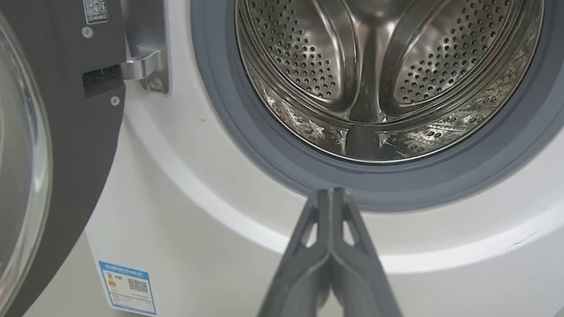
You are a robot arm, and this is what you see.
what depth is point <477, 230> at roughly 14.9 in
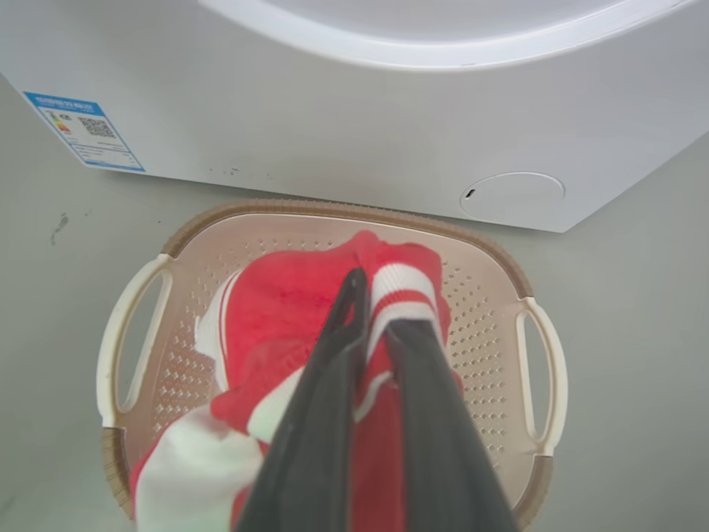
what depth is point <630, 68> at roughly 9.5 in
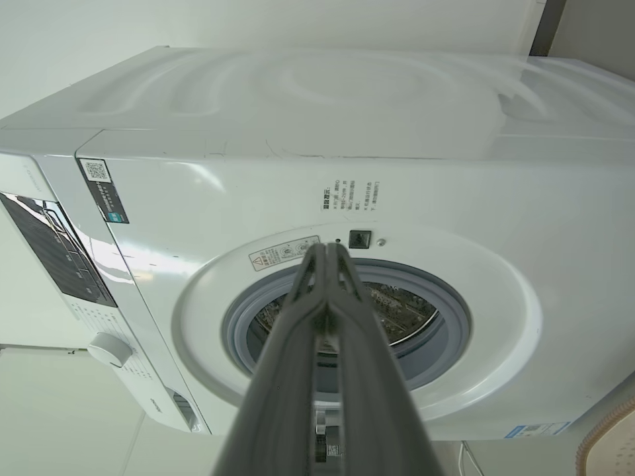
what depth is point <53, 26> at roughly 27.1 in
